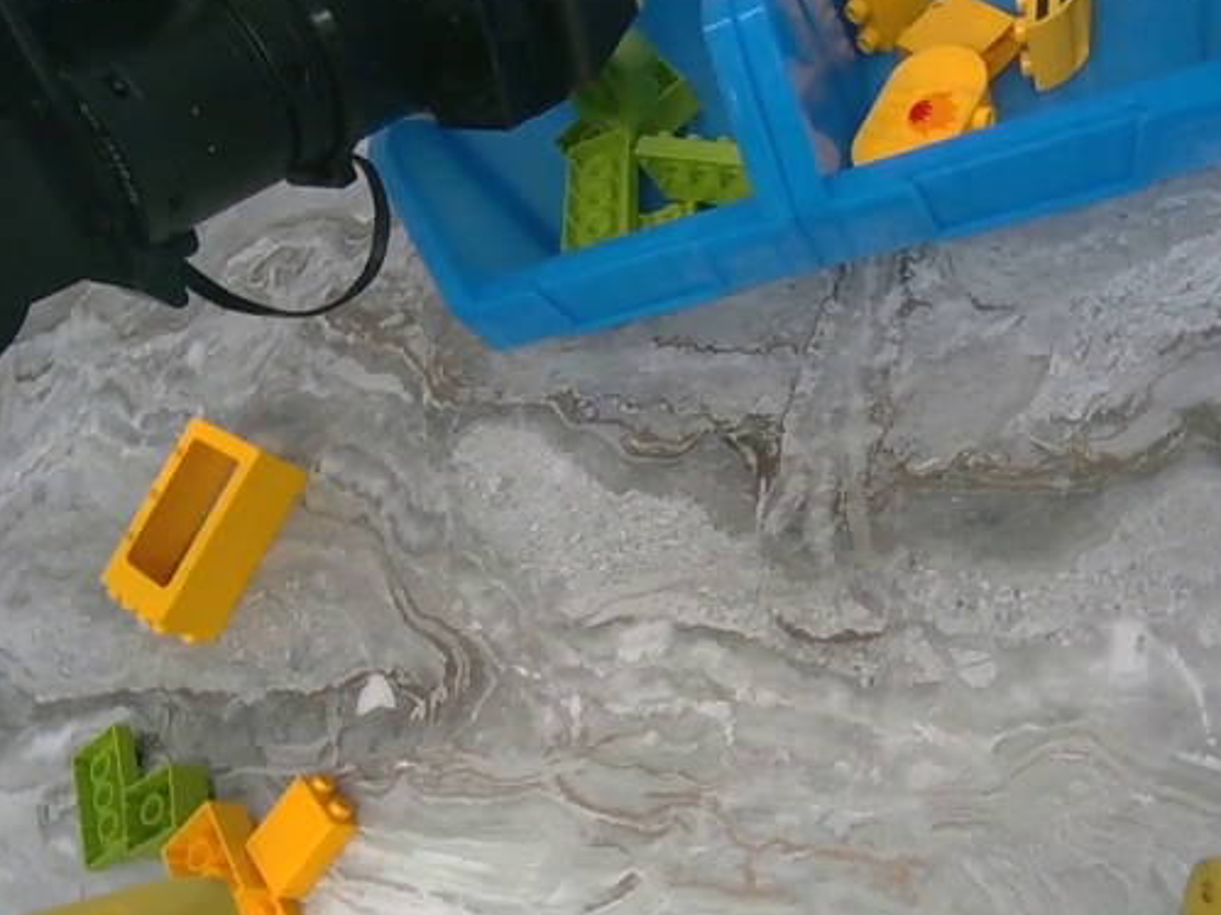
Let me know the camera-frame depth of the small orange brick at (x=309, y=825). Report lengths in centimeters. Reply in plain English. In this image, the depth of the small orange brick at (x=309, y=825) is roughly 38.8 cm.
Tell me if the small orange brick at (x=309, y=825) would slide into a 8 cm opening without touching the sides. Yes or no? Yes
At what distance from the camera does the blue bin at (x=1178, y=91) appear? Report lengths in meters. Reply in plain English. In camera coordinates, the blue bin at (x=1178, y=91) has a depth of 0.286 m.
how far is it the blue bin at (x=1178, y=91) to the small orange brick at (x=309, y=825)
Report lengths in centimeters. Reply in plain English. From the blue bin at (x=1178, y=91) to the small orange brick at (x=309, y=825) it is 40.7 cm.
